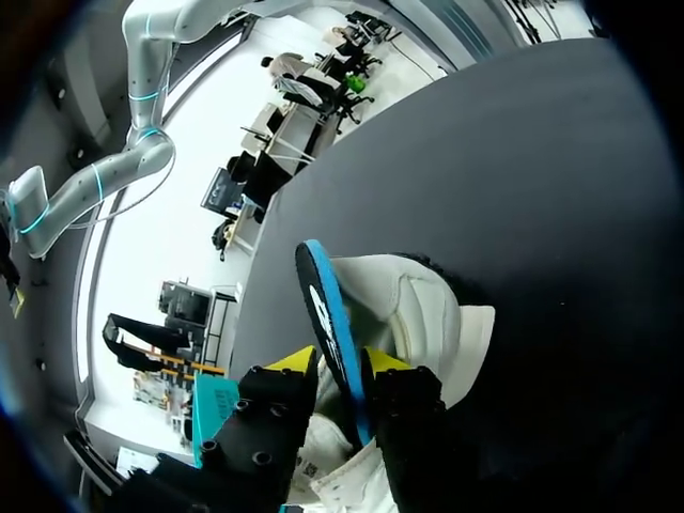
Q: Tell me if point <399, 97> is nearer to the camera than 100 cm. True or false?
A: false
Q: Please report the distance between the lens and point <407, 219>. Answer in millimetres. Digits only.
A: 240
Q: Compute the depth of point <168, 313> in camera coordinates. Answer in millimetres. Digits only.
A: 1927
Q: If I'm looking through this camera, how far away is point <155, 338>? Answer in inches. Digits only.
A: 58
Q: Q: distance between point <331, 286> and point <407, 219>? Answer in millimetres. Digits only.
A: 176
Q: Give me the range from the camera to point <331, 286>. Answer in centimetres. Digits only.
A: 9
